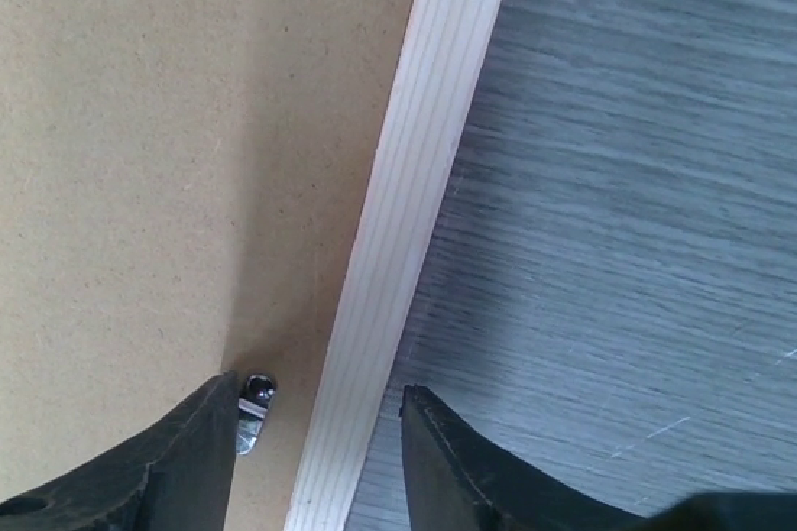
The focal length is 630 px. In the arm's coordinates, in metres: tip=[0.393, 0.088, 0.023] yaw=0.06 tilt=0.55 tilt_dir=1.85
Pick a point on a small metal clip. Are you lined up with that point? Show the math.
Small metal clip: pixel (256, 397)
Spot straight below the gripper: (317, 394)
Error right in the picture ≈ -0.015 m
Error up in the picture ≈ -0.002 m
Picture right, in the arm's axes = (cos(yaw), sin(yaw)) = (cos(0.06), sin(0.06)) = (0.998, 0.060)
Picture up, in the arm's axes = (-sin(yaw), cos(yaw)) = (-0.060, 0.998)
Move = error right · picture right + error up · picture up = -0.015 · (0.998, 0.060) + (-0.002) · (-0.060, 0.998) = (-0.015, -0.003) m
Target = tip + move = (0.393, 0.088) + (-0.015, -0.003) = (0.378, 0.085) m
Length of the move = √((-0.015)² + (-0.003)²) = 0.015 m
Lined up (within 0.02 m)? 0.015 < 0.02, so yes
